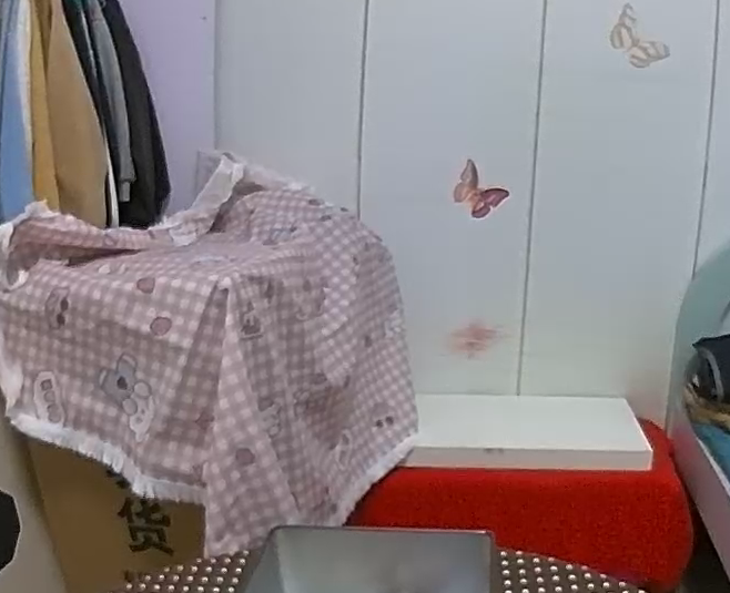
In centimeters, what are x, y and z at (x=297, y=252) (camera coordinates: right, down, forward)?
(-11.3, -7.6, 115.0)

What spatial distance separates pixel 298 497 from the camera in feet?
3.39

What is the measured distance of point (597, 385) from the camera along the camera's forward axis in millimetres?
1624

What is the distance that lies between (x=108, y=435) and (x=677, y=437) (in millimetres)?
1252

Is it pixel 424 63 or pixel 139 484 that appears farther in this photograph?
pixel 424 63

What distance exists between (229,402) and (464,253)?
2.814 ft

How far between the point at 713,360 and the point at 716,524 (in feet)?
1.18

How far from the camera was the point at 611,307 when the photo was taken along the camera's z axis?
1577 millimetres

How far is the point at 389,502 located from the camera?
1.35 metres

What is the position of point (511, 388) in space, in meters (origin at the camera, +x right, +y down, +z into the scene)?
(0.364, 0.226, 1.668)

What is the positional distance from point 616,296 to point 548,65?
57.5cm

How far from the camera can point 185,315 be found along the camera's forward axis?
914 mm

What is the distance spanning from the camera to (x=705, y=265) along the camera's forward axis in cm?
148.9

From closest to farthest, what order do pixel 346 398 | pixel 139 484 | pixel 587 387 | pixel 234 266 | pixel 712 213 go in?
pixel 139 484
pixel 234 266
pixel 346 398
pixel 712 213
pixel 587 387

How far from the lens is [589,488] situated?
4.228 ft

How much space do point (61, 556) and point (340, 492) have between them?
54.9 cm

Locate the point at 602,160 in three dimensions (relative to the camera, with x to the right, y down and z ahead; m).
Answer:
(0.532, -0.331, 1.505)

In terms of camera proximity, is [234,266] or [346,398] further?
[346,398]

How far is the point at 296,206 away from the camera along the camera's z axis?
1.43 m

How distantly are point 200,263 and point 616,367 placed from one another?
3.459ft

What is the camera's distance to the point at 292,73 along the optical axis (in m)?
1.58

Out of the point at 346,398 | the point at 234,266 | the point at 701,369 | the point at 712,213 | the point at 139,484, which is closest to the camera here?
the point at 139,484

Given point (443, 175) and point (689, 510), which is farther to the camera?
point (443, 175)
